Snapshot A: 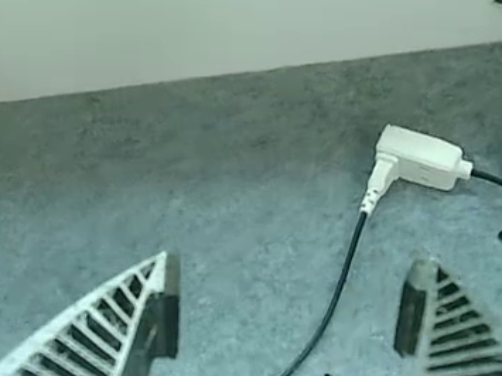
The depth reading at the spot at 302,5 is 433 millimeters.
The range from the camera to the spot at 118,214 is 448 millimeters.
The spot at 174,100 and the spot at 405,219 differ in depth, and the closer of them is the spot at 405,219.
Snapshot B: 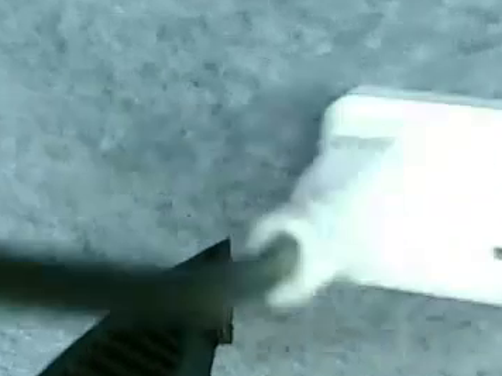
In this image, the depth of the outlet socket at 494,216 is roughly 107 millimeters.
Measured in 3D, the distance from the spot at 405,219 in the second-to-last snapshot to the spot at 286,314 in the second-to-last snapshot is 94 millimeters.
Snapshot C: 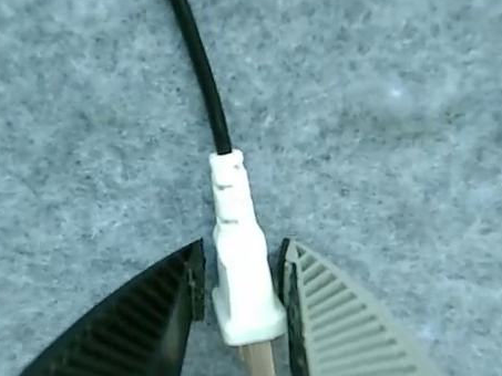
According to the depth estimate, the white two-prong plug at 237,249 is 111 millimeters from the camera.
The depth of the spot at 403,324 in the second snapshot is 151 millimeters.
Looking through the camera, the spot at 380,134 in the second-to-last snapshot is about 107 millimeters away.
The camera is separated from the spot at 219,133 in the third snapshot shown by 107 millimeters.
